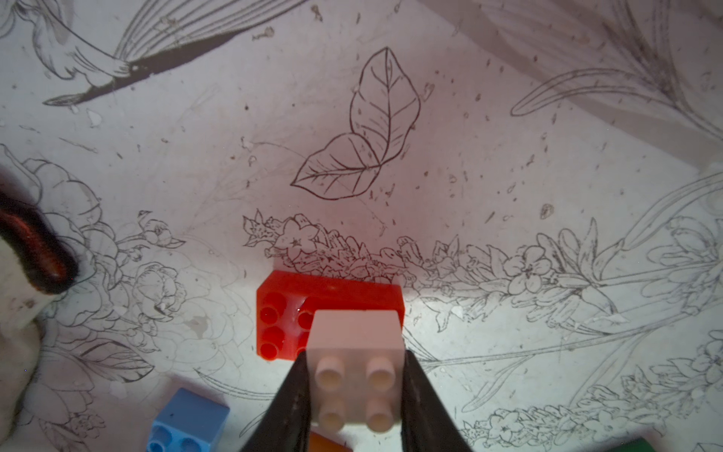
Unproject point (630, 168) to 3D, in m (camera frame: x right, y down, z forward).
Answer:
(0.114, -0.020, 0.105)

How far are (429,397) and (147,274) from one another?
14.4cm

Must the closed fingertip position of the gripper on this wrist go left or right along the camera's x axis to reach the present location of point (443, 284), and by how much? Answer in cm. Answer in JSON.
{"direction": "right", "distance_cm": 4.2}

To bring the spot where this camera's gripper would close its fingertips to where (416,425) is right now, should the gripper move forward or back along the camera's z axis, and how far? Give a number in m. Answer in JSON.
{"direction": "back", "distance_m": 0.026}

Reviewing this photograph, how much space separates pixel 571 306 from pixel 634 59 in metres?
0.10

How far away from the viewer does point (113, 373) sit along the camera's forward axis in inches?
5.83

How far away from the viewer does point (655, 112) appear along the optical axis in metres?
0.10

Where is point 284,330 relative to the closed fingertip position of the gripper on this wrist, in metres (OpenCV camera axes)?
(-0.031, -0.007, 0.014)

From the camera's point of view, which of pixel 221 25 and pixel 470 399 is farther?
pixel 470 399

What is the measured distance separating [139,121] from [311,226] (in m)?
0.09

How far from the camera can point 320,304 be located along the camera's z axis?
0.11m

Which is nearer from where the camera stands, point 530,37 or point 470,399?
point 530,37

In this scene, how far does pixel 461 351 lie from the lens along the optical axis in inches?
5.07

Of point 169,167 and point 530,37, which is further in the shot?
point 169,167

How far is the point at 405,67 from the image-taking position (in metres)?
0.10

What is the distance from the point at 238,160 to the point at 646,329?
204 millimetres

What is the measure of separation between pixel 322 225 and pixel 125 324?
124mm

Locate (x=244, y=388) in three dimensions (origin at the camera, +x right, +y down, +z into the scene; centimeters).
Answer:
(-6.3, 8.8, 14.4)

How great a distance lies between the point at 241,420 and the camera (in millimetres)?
149

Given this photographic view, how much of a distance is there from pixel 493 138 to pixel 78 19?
0.18m

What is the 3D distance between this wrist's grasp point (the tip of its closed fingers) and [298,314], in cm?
3.1

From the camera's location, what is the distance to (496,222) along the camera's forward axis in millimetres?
113

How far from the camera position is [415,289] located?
0.404 ft

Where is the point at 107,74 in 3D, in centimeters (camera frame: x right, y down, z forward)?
(-10.9, -6.0, 11.1)

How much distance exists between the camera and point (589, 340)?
0.403 feet
